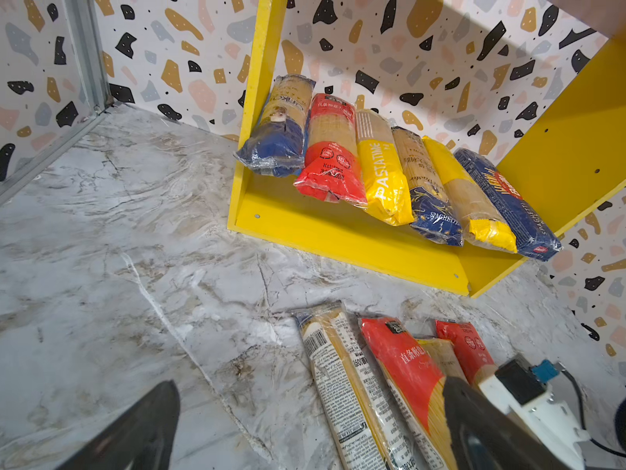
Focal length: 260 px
Q1. Scanning this photo from top to bottom, which of the red-ended pack at 475,361 or the yellow-ended pack at 486,229 do you reach last?
A1. the red-ended pack

Q2. Going to the red-ended pack at 475,361 and then back again, does the gripper move leftward first, in the camera's view?
A2. no

